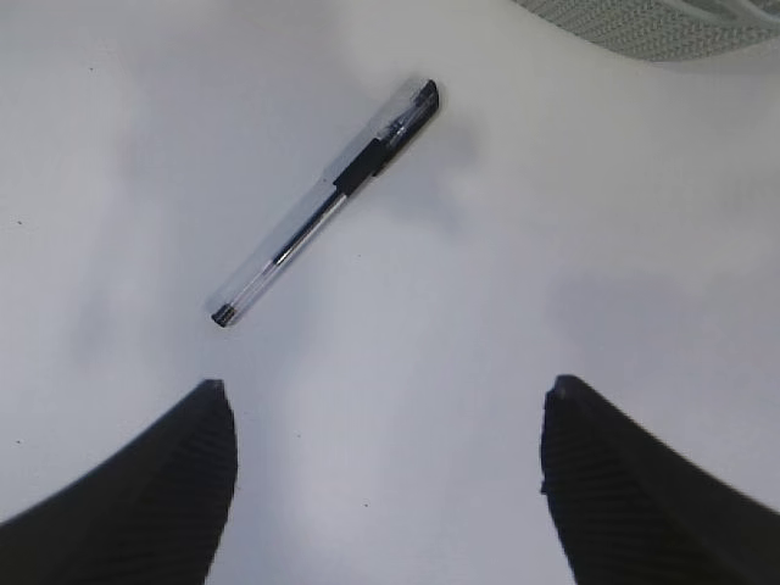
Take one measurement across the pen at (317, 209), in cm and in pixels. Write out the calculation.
True size ≈ 15.0 cm
Edges: (215, 322), (435, 82)
Size in the image = √((435 - 215)² + (322 - 82)²) = 326 px
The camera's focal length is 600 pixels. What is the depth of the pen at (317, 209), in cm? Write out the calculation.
Depth = focal length · true size / size in the image = 600 · 15.0 / 326 = 27.6 cm
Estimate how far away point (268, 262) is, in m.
0.279
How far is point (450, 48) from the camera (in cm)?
29.0
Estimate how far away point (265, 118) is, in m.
0.279
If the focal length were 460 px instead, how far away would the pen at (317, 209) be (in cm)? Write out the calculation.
Depth = focal length · true size / size in the image = 460 · 15.0 / 326 = 21.2 cm
